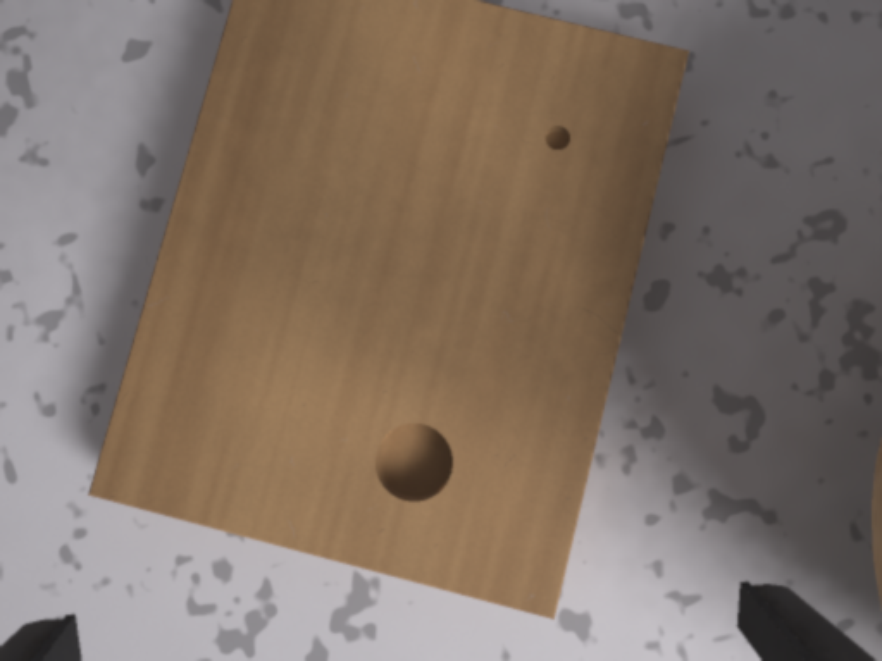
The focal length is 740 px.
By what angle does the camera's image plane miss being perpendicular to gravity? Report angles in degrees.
5
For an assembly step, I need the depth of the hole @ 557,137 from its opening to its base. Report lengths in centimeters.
0.3
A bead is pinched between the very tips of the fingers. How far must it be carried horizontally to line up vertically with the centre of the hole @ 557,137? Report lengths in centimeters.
8.3
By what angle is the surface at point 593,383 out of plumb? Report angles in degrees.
90
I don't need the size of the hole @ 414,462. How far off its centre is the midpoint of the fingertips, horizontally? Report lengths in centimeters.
1.7
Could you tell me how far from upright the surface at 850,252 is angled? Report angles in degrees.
90
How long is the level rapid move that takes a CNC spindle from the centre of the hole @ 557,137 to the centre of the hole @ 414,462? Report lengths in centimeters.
6.8
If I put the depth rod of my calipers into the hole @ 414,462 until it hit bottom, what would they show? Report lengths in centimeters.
0.7
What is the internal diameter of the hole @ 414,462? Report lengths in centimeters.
1.5
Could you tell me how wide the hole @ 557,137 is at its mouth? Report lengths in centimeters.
0.5
